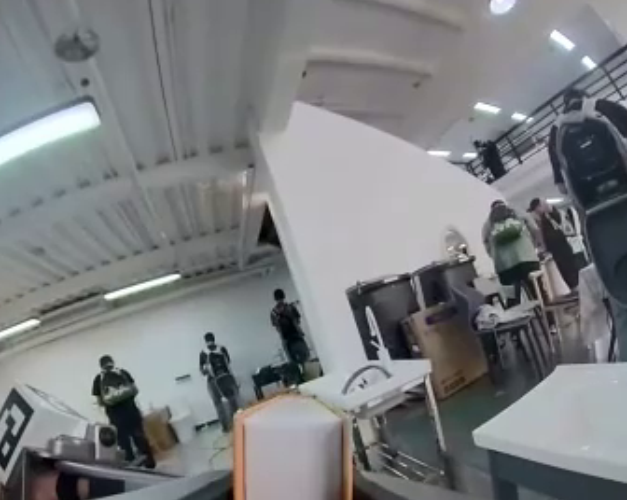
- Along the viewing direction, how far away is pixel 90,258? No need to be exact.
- 316 cm.
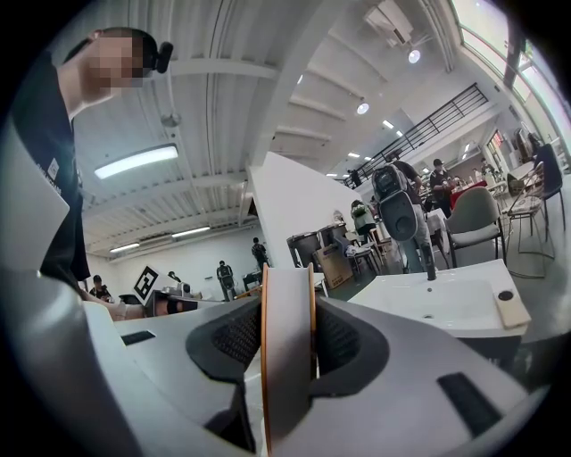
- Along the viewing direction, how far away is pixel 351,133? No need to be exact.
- 508 cm.
